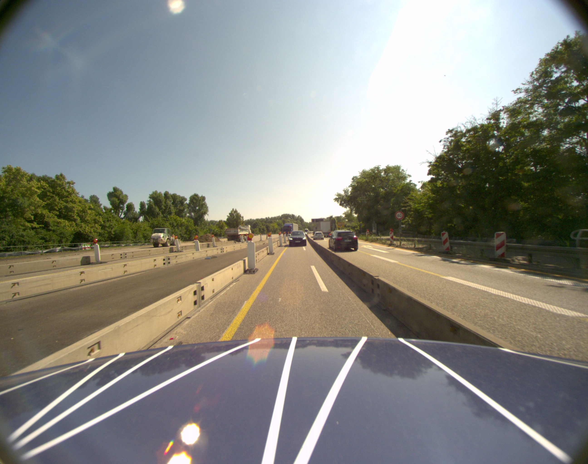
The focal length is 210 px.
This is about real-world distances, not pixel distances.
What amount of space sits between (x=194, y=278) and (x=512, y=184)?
1833 centimetres

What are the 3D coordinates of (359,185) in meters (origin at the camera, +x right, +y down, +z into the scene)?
(16.38, -12.33, 52.48)

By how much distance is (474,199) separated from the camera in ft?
48.8

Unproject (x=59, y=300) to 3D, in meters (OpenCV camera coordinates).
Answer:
(-6.67, 1.86, 5.84)

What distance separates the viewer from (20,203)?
58.1ft

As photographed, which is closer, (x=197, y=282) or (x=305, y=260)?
(x=197, y=282)

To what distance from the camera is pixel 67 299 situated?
5.90m

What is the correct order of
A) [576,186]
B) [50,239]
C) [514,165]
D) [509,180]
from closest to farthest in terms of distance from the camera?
1. [576,186]
2. [514,165]
3. [509,180]
4. [50,239]

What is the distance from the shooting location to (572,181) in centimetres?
918

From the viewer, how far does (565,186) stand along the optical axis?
958 centimetres

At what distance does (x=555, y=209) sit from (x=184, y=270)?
18.9 m

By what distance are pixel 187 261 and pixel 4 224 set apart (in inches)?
786

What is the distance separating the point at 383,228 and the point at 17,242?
52750mm

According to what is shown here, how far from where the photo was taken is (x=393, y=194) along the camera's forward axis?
145 feet

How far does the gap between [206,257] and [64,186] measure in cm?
2947

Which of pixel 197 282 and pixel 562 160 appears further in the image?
pixel 562 160

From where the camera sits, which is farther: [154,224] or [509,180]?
[154,224]

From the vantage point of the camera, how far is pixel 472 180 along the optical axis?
13782 millimetres

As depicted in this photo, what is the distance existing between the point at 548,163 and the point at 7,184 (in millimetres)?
39839

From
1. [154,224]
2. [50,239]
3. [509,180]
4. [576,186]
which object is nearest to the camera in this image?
[576,186]

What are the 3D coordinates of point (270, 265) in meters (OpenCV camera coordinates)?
(-1.30, 1.60, 10.64)

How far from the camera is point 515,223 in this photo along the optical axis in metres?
13.0

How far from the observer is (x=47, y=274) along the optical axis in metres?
10.1
